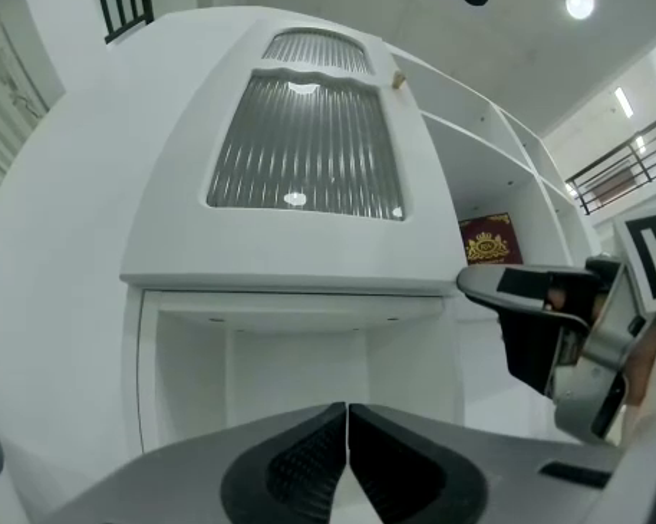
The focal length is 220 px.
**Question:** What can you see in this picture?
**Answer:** I see a white cabinet with a ribbed glass panel and open compartments, with my gripper in front of it and another gripper on the right.

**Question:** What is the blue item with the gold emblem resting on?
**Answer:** It's dark red, on a white shelf.

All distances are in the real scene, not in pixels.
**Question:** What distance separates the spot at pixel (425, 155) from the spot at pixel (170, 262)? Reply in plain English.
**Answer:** Looks like 288 millimeters.

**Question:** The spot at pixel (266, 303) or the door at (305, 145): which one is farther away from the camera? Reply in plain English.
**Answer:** It's the door at (305, 145).

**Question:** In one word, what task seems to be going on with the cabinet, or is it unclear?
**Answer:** Unclear

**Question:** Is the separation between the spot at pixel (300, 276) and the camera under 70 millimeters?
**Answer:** no

